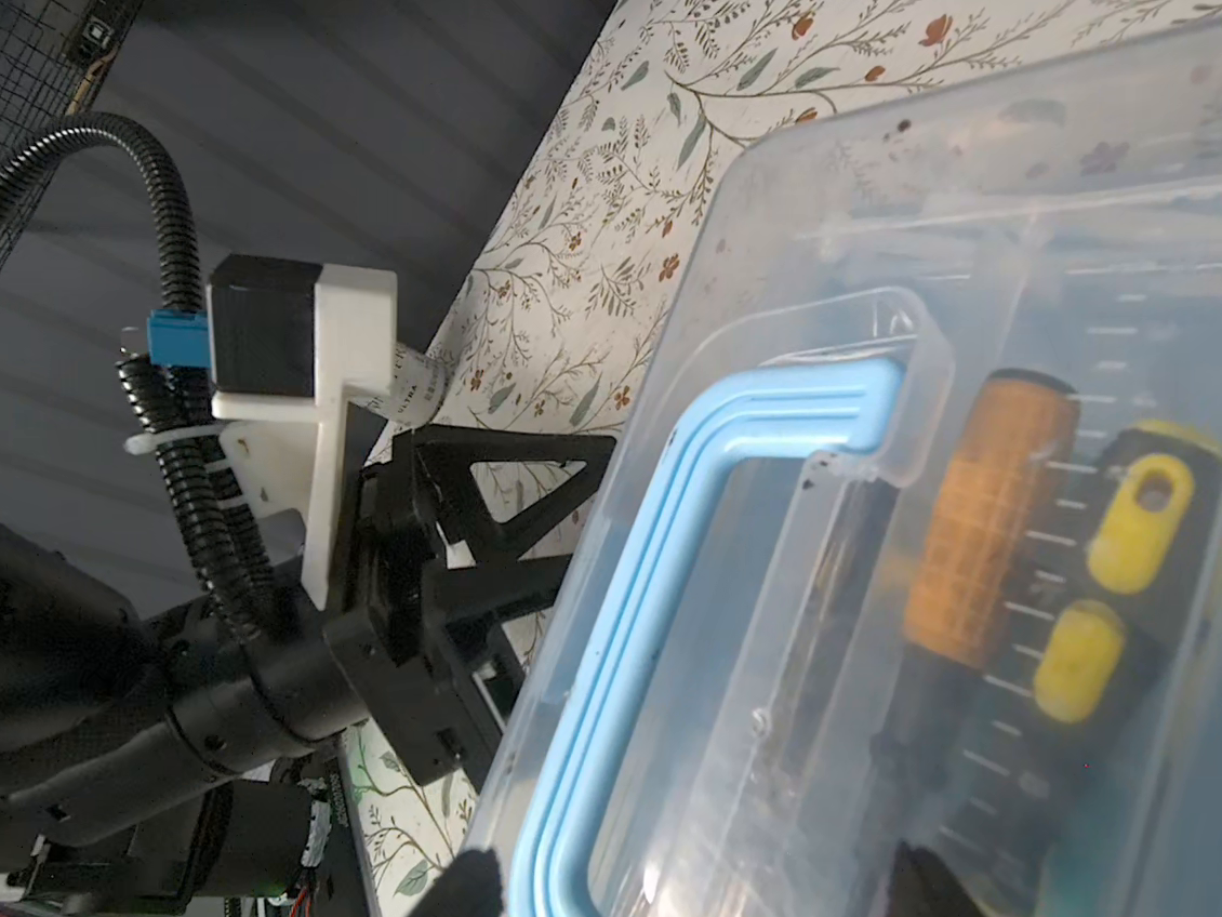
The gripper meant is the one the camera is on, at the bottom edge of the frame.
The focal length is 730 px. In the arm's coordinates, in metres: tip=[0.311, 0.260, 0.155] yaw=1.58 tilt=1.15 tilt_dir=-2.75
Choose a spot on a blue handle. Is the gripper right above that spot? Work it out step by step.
Blue handle: pixel (788, 412)
Where the gripper would land: (1059, 911)
Gap right in the picture ≈ 0.009 m (measured parallel to the ground, though from here the point appears left of the landing spot)
Gap up in the picture ≈ 0.078 m
Picture right, in the arm's axes = (cos(yaw), sin(yaw)) = (cos(1.58), sin(1.58)) = (-0.009, 1.000)
Picture up, in the arm's axes = (-sin(yaw), cos(yaw)) = (-1.000, -0.009)
Move = gap right × picture right + gap up × picture up = 0.009 × (-0.009, 1.000) + 0.078 × (-1.000, -0.009) = (-0.078, 0.008) m
Goal = tip + move = (0.311, 0.260) + (-0.078, 0.008) = (0.233, 0.268) m
Length of the move = √((-0.078)² + 0.008²) = 0.078 m
Lined up (within 0.02 m)? 0.078 ≥ 0.02, so no
